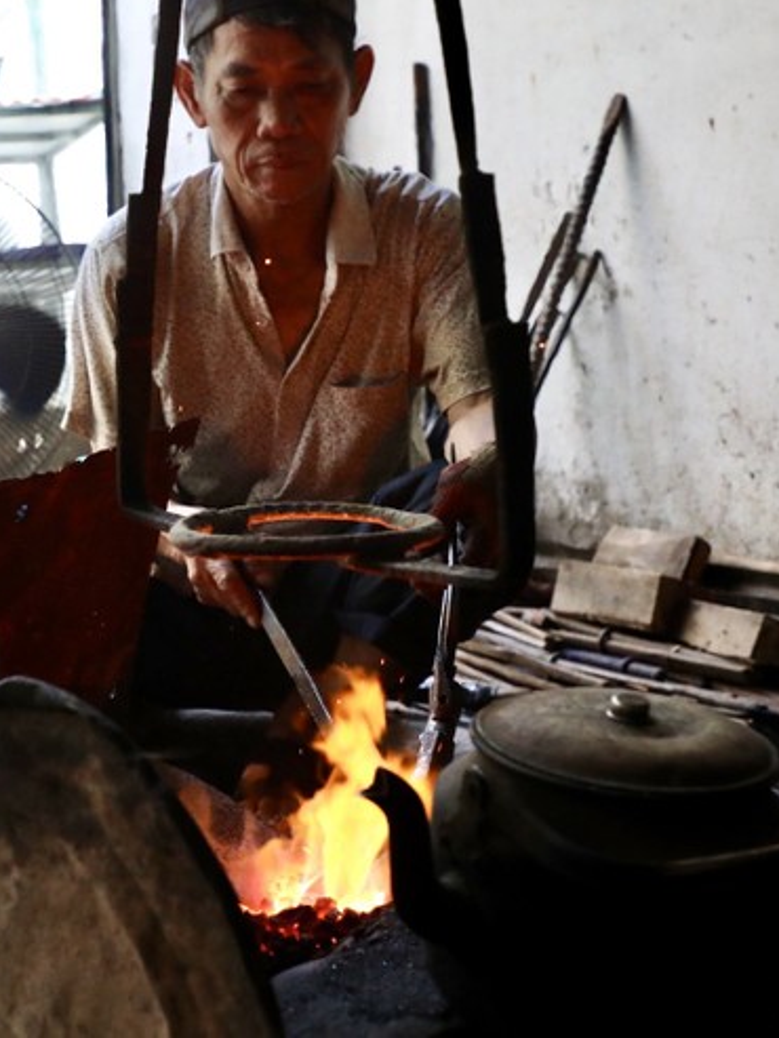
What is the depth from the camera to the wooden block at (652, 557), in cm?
524.6
